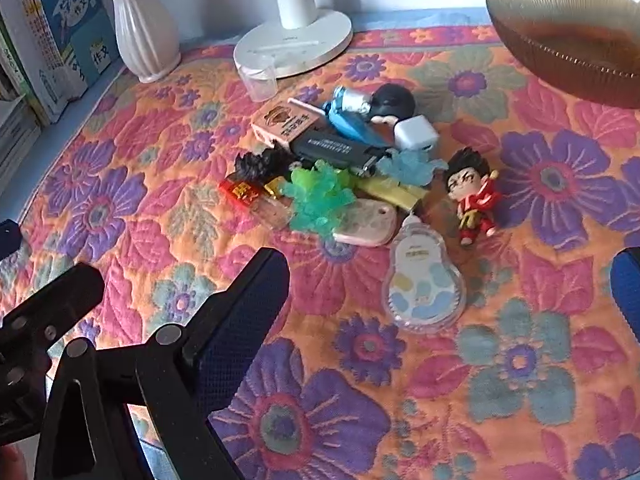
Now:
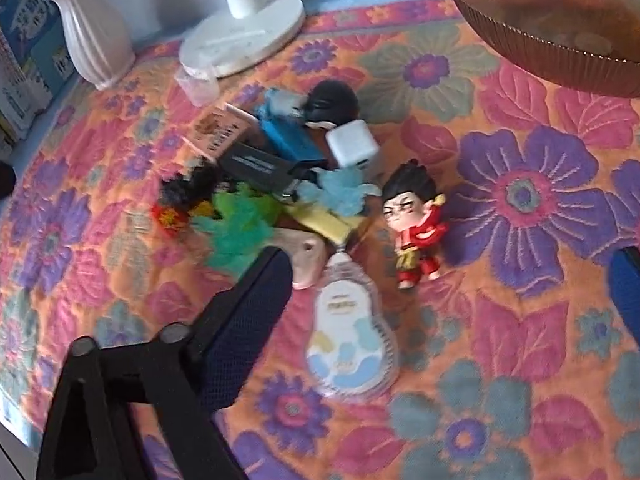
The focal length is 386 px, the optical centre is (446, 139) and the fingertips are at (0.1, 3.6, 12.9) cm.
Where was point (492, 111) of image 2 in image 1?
[524, 117]
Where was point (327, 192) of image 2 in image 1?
[403, 166]
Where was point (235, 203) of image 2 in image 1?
[316, 175]
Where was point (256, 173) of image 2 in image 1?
[333, 152]
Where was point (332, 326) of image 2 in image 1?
[410, 270]
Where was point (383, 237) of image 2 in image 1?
[443, 207]
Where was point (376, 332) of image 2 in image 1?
[447, 273]
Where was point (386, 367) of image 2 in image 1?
[455, 302]
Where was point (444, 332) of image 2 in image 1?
[498, 277]
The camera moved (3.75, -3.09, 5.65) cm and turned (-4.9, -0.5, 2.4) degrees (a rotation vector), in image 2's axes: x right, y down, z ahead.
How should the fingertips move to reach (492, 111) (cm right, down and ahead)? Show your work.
In image 1: (524, 117)
Lens distortion: small
Corrected for the turn = (524, 117) rotated by (4.9, 0.5, -2.4) degrees = (527, 80)
Disparity in x = 527 - 492 = 35 px
Pixels from centre = 527 - 446 = 81 px
Depth = (focal length * move right - pixels from centre * move ahead) / disparity = (386 * 3.75 - 81 * 5.65) / 35 = (1447.5 - 457.65) / 35 = 989.85 / 35 = 28.3 cm
Right of the camera = (x - centre x) * depth / focal length = (492 - 446) * 28.3 / 386 = 3.4 cm
Down from the camera = (y - centre y) * depth / focal length = (111 - 139) * 28.3 / 386 = -2.1 cm
Offset = (right, down, depth) - fingertips = (3.4, -2.1, 28.3) - (0.1, 3.6, 12.9) = (3.3, -5.7, 15.4) cm
Would the fingertips close on that exact spot? no
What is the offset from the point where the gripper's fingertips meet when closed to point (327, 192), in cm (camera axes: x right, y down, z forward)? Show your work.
In image 1: (403, 166)
Lens distortion: small
Corrected for the turn = (403, 166) rotated by (4.9, 0.5, -2.4) degrees = (407, 135)
Disparity in x = 407 - 327 = 80 px
Pixels from centre = 407 - 446 = -39 px
Depth = (focal length * move right - pixels from centre * move ahead) / disparity = (386 * 3.75 - (-39) * 5.65) / 80 = (1447.5 - (-220.35)) / 80 = 1667.85 / 80 = 20.8 cm
Right of the camera ~ -6.7 cm
Down from the camera ~ 3.0 cm
Offset = (right, down, depth) - fingertips = (-6.7, 3.0, 20.8) - (0.1, 3.6, 12.9) = (-6.8, -0.6, 7.9) cm
Would the fingertips close on that exact spot? no
